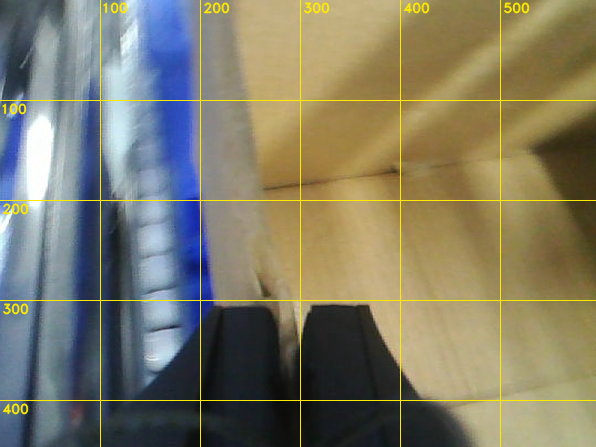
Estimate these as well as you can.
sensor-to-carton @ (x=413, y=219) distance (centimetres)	36.2
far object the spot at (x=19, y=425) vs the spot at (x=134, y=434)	spot at (x=19, y=425)
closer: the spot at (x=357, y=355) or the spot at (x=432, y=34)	spot at (x=357, y=355)
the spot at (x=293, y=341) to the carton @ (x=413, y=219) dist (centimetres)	27.7
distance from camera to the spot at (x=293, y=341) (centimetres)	9.7
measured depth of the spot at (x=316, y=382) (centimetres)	8.3
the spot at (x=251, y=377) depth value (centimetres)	8.6
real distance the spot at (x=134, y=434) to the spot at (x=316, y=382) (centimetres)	2.7
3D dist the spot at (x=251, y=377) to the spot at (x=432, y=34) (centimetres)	21.1
